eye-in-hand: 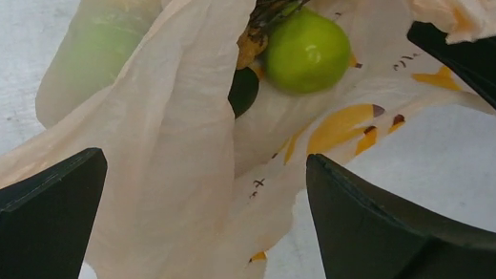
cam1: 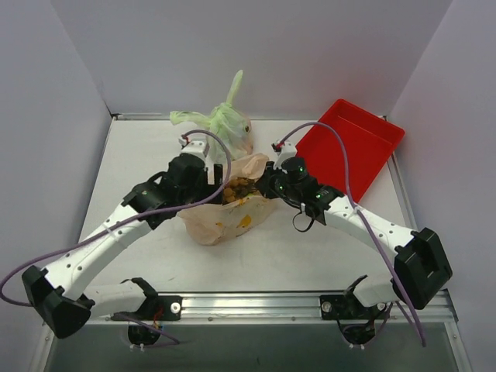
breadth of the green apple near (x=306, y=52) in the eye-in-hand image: 7 centimeters.
